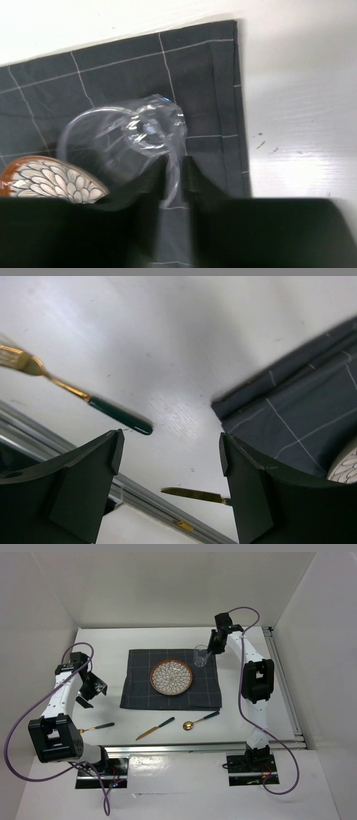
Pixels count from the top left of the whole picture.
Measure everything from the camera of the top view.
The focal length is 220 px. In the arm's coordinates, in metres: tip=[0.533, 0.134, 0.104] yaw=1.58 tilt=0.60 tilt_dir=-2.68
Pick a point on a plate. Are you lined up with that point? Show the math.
Plate: pixel (50, 179)
Going straight down, the gripper lands at: (200, 126)
Gap right in the image ≈ -0.208 m
Gap up in the image ≈ -0.093 m
Image right, in the arm's axes = (cos(yaw), sin(yaw)) = (cos(1.58), sin(1.58)) = (-0.009, 1.000)
Image up, in the arm's axes = (-sin(yaw), cos(yaw)) = (-1.000, -0.009)
Move = gap right × image right + gap up × image up = -0.208 × (-0.009, 1.000) + (-0.093) × (-1.000, -0.009) = (0.095, -0.207) m
Goal = tip + move = (0.533, 0.134) + (0.095, -0.207) = (0.628, -0.073) m
Distance to move = √(0.095² + (-0.207)²) = 0.228 m
Lined up (within 0.02 m)? 0.228 ≥ 0.02, so no
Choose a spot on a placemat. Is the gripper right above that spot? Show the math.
Placemat: pixel (200, 72)
Going straight down, the gripper lands at: (200, 126)
Gap right in the image ≈ -0.001 m
Gap up in the image ≈ 0.052 m
Image right, in the arm's axes = (cos(yaw), sin(yaw)) = (cos(1.58), sin(1.58)) = (-0.009, 1.000)
Image up, in the arm's axes = (-sin(yaw), cos(yaw)) = (-1.000, -0.009)
Move = gap right × image right + gap up × image up = -0.001 × (-0.009, 1.000) + 0.052 × (-1.000, -0.009) = (-0.052, -0.001) m
Goal = tip + move = (0.533, 0.134) + (-0.052, -0.001) = (0.481, 0.133) m
Distance to move = √((-0.052)² + (-0.001)²) = 0.052 m
Lined up (within 0.02 m)? 0.052 ≥ 0.02, so no
